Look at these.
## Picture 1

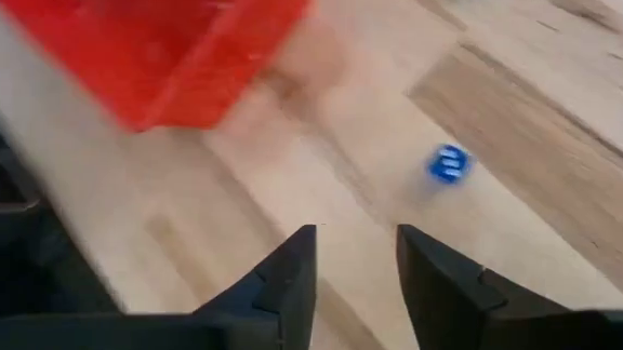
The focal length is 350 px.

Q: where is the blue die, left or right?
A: right
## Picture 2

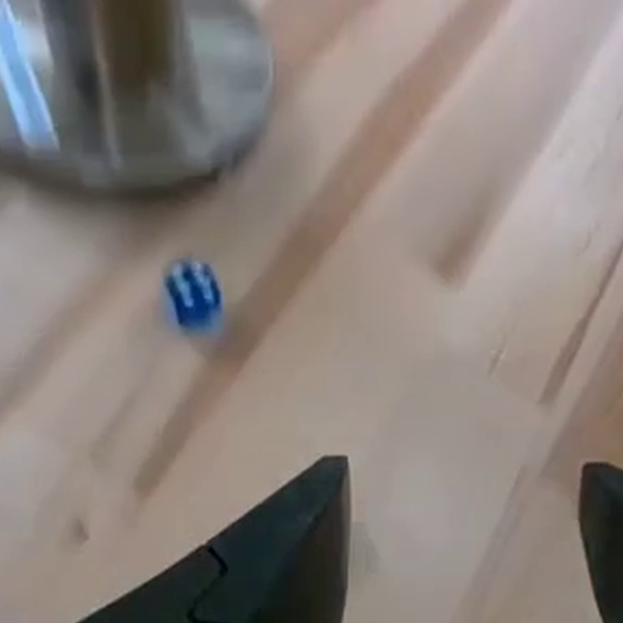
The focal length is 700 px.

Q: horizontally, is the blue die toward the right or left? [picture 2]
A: left
